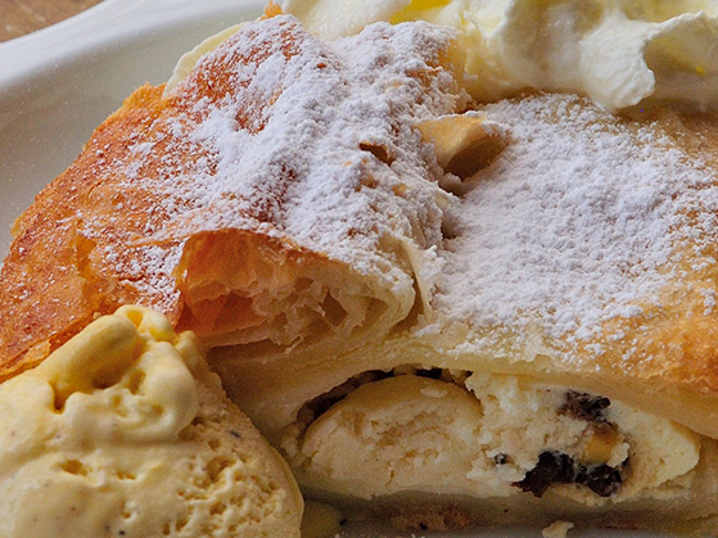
How far into the scene is the strudel slice at [447, 286], counting from the camera?

28.1 cm, roughly.

Estimate, in the real 3D scene, the distance from the raisin in filling at [569, 475] to the strudel slice at [447, 286].

It's about 3.4 cm.

Camera-to-raisin in filling at [569, 475] range?

Maybe 29.1 cm.

the depth at the spot at [334, 519]?

Roughly 29.4 cm from the viewpoint.

